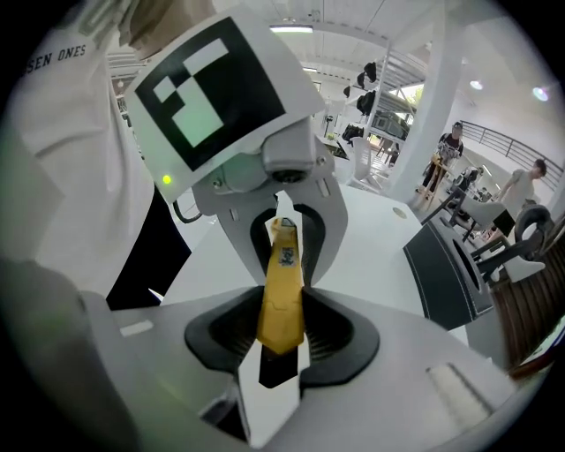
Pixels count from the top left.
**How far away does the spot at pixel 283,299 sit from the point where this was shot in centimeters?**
7.3

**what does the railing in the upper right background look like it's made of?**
The railing looks like it's made of metal.

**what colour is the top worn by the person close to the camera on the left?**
The top is white with dark lettering.

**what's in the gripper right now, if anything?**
a yellow tapered object

